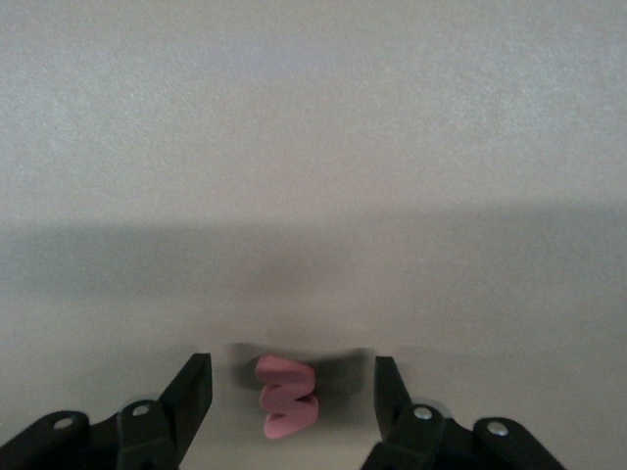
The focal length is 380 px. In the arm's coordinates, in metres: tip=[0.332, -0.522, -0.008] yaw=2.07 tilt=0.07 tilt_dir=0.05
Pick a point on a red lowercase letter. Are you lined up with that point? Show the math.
Red lowercase letter: at (286, 397)
Spot straight below the gripper: (292, 382)
Offset right in the picture ≈ -0.002 m
Offset up in the picture ≈ -0.004 m
Picture right, in the arm's axes = (cos(yaw), sin(yaw)) = (cos(2.07), sin(2.07)) = (-0.479, 0.878)
Picture up, in the arm's axes = (-sin(yaw), cos(yaw)) = (-0.878, -0.479)
Move = offset right × picture right + offset up × picture up = -0.002 × (-0.479, 0.878) + (-0.004) × (-0.878, -0.479) = (0.004, 0.000) m
Target = tip + move = (0.332, -0.522) + (0.004, 0.000) = (0.336, -0.522) m
Length of the move = √(0.004² + 0.000²) = 0.004 m
Lined up (within 0.02 m)? 0.004 < 0.02, so yes
